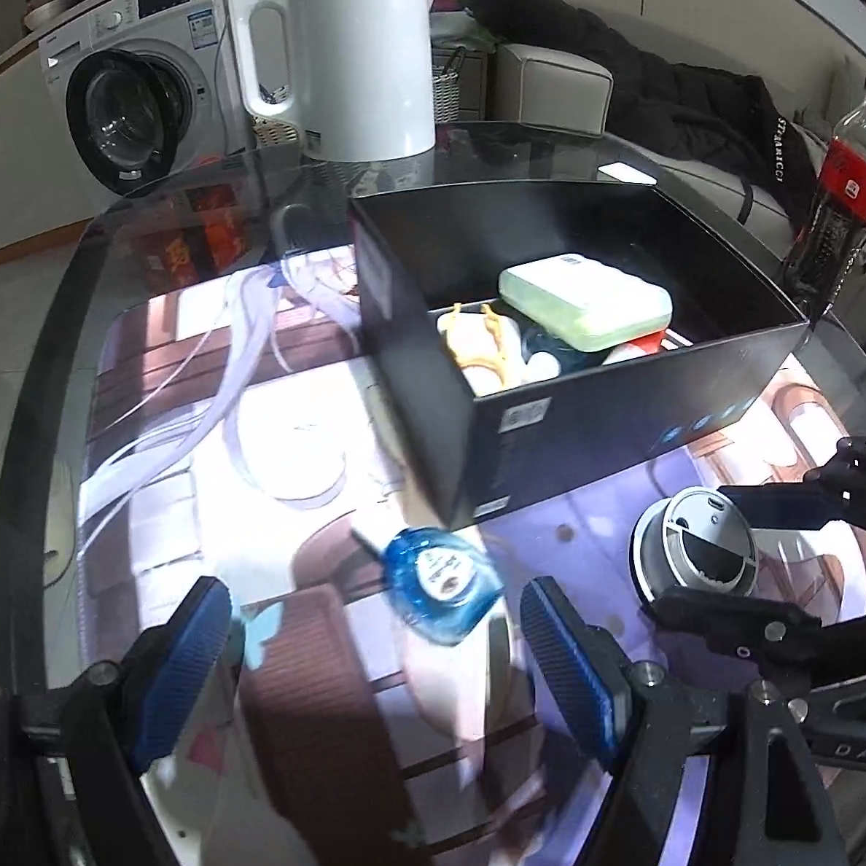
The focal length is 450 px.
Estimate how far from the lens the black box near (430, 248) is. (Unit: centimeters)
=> Roughly 18.8 centimeters from the viewpoint.
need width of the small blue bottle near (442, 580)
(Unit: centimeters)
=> It's about 2.8 centimeters across.
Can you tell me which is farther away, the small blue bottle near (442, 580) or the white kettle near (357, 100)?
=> I'd go with the white kettle.
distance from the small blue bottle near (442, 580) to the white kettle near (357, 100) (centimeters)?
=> Best guess: 41.5 centimeters.
